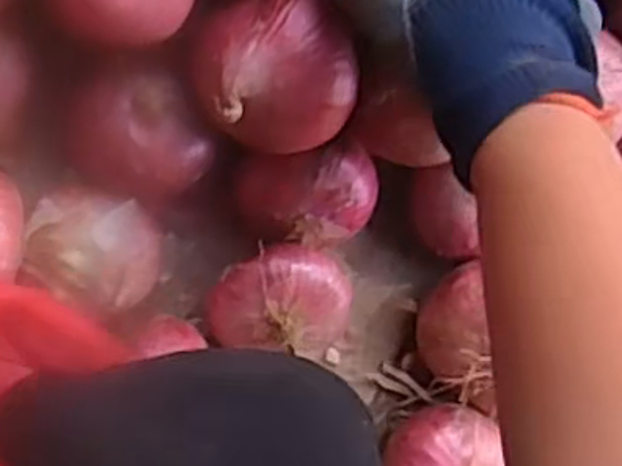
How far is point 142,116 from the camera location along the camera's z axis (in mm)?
508

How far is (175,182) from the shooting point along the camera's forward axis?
52.9 centimetres

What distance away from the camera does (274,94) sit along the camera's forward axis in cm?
48.1

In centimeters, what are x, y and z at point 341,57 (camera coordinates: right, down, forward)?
(1.5, -8.8, 49.1)

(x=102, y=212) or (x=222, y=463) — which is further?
(x=102, y=212)

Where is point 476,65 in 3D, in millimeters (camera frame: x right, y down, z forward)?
(63, -65, 384)

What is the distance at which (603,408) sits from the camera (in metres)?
0.33

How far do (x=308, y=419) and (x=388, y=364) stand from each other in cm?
33.1

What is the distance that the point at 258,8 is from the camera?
0.49m

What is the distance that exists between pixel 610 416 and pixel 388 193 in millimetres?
293

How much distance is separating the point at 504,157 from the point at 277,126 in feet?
0.49

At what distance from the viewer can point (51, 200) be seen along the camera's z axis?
0.53 m

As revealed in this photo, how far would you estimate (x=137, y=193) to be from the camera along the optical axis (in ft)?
1.75

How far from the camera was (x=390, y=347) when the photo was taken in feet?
2.03

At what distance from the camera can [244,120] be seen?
0.49 metres

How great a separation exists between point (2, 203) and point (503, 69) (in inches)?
10.17

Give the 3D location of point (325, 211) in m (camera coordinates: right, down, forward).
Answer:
(0.008, -0.012, 0.544)

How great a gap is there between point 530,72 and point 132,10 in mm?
179

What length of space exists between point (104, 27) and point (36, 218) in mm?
130
